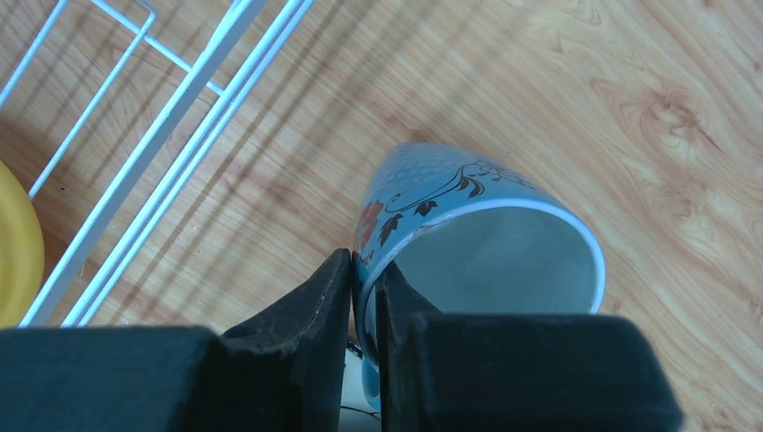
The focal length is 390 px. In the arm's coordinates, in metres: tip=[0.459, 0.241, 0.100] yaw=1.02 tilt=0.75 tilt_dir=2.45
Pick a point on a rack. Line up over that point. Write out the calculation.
Rack: at (237, 20)
Where the gripper would land: (362, 260)
Gap right in the image ≈ -0.034 m
Gap up in the image ≈ 0.074 m
Image right, in the arm's axes = (cos(yaw), sin(yaw)) = (cos(1.02), sin(1.02)) = (0.523, 0.852)
Image up, in the arm's axes = (-sin(yaw), cos(yaw)) = (-0.852, 0.523)
Move = gap right · image right + gap up · image up = -0.034 · (0.523, 0.852) + 0.074 · (-0.852, 0.523) = (-0.081, 0.010) m
Target = tip + move = (0.459, 0.241) + (-0.081, 0.010) = (0.378, 0.251) m
Length of the move = √((-0.081)² + 0.010²) = 0.082 m
Lined up to begin with (within 0.02 m)? 0.082 ≥ 0.02, so no
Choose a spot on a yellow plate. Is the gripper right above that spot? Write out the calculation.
Yellow plate: at (22, 256)
Where the gripper would land: (362, 260)
Gap right in the image ≈ -0.155 m
Gap up in the image ≈ -0.004 m
Image right, in the arm's axes = (cos(yaw), sin(yaw)) = (cos(1.02), sin(1.02)) = (0.523, 0.852)
Image up, in the arm's axes = (-sin(yaw), cos(yaw)) = (-0.852, 0.523)
Move = gap right · image right + gap up · image up = -0.155 · (0.523, 0.852) + (-0.004) · (-0.852, 0.523) = (-0.078, -0.134) m
Target = tip + move = (0.459, 0.241) + (-0.078, -0.134) = (0.381, 0.107) m
Length of the move = √((-0.078)² + (-0.134)²) = 0.155 m
Lined up (within 0.02 m)? 0.155 ≥ 0.02, so no
